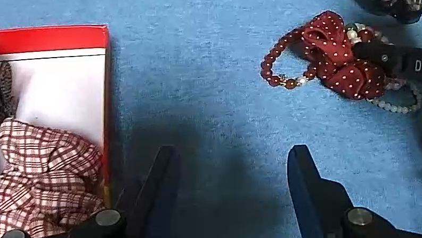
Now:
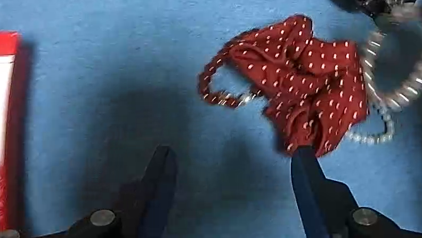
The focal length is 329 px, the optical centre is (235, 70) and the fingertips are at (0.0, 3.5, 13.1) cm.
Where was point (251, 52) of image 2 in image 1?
[312, 35]
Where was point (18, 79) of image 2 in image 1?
[108, 64]
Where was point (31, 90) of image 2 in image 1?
[116, 77]
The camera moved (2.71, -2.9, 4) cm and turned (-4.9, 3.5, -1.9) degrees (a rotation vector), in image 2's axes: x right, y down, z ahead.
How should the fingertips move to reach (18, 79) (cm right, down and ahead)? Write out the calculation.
Match in image 1: (108, 64)
Lens distortion: too large to triangulate
Depth by eye ≈ 16.0 cm
Right of the camera ≈ -12.6 cm
Down from the camera ≈ 0.5 cm
Offset = (right, down, depth) − fingertips = (-12.6, 0.5, 16.0) − (0.0, 3.5, 13.1) = (-12.6, -3.0, 2.9) cm
Between the fingers? no
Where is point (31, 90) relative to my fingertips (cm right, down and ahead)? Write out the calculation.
Match in image 1: (116, 77)
Lens distortion: too large to triangulate
Depth by eye ≈ 17.7 cm
Right of the camera ≈ -12.8 cm
Down from the camera ≈ 1.3 cm
Offset = (right, down, depth) − fingertips = (-12.8, 1.3, 17.7) − (0.0, 3.5, 13.1) = (-12.8, -2.2, 4.6) cm
Between the fingers? no
